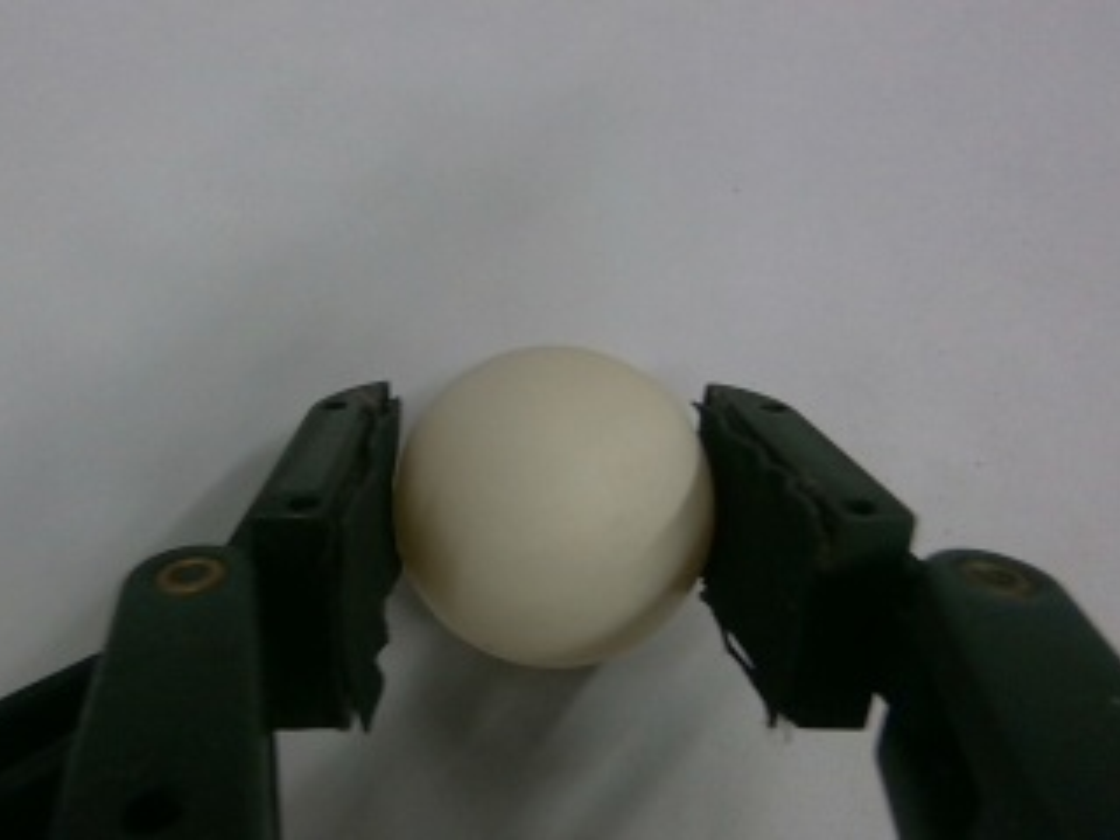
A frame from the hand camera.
Question: will need to grip the egg at (554, 481), how wide is it
Measure in inches. Digits only.
Answer: 1.4

Question: The egg at (554, 481) is how far from the camera? Measure in inches. Digits only.
Answer: 2.9

